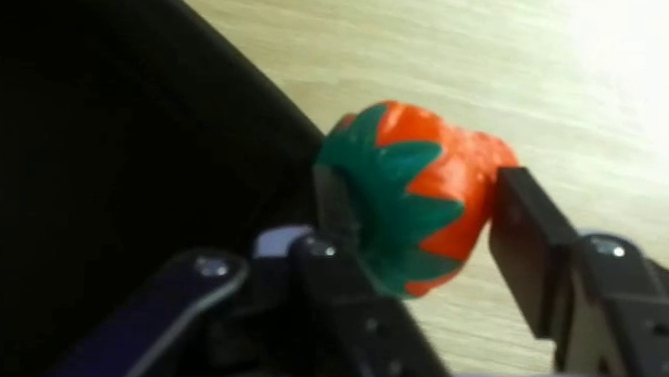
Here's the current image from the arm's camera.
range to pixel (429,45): 0.281 metres
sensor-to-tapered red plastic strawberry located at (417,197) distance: 0.156 metres
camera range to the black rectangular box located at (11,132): 0.223 metres
